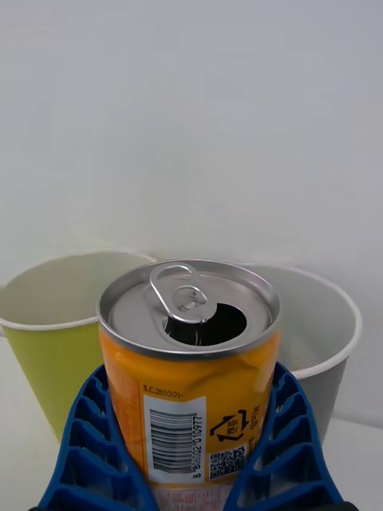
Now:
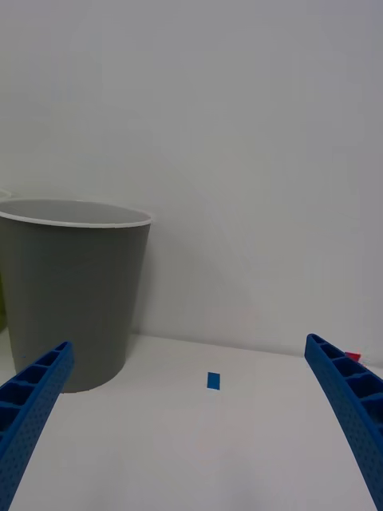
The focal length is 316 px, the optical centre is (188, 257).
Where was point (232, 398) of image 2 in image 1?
out of view
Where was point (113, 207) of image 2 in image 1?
[283, 274]
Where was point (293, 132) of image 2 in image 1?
out of view
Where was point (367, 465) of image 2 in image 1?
on the gripper
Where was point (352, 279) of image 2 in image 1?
out of view
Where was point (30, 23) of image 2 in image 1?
[160, 57]
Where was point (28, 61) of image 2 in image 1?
[161, 104]
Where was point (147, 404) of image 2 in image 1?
out of view
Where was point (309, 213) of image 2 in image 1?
out of view
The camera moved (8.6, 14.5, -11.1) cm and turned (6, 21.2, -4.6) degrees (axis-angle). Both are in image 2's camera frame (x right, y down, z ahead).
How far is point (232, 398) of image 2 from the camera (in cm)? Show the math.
In image 1: out of view, so can't triangulate
Depth by eye ≈ 44.2 cm
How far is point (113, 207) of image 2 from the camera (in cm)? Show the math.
In image 1: (283, 274)
Lens distortion: small
Corrected for the turn = (283, 274) rotated by (-6, -21.2, 4.6) degrees = (161, 309)
Disparity in y = 309 - 207 = 102 px
Pixels from centre = 309 - 257 = 52 px
Depth = (focal length * move down - pixels from centre * move ahead) / disparity = (316 * 14.5 - 52 * (-11.1)) / 102 = (4582 - (-577.2)) / 102 = 5159.2 / 102 = 50.6 cm
